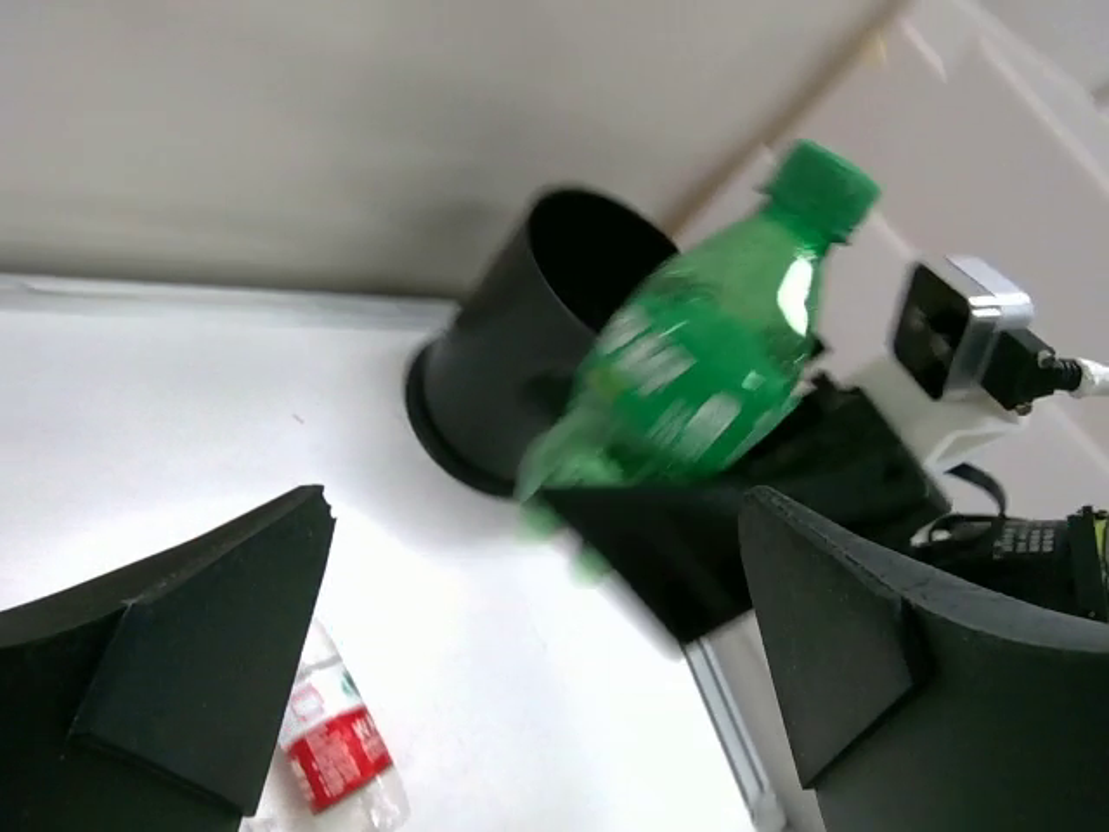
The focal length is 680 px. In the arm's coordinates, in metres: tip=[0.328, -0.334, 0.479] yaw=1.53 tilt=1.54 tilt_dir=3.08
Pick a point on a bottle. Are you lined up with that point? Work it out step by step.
Bottle: pixel (690, 373)
Spot straight below the gripper: (190, 796)
Offset right in the picture ≈ 0.055 m
Offset up in the picture ≈ 0.062 m
Picture right, in the arm's axes = (cos(yaw), sin(yaw)) = (cos(1.53), sin(1.53)) = (0.041, 0.999)
Picture up, in the arm's axes = (-sin(yaw), cos(yaw)) = (-0.999, 0.041)
Move = offset right · picture right + offset up · picture up = 0.055 · (0.041, 0.999) + 0.062 · (-0.999, 0.041) = (-0.060, 0.057) m
New position = tip + move = (0.328, -0.334) + (-0.060, 0.057) = (0.268, -0.277) m
Distance to move = √((-0.060)² + 0.057²) = 0.083 m
Lined up (within 0.02 m)? 0.083 ≥ 0.02, so no
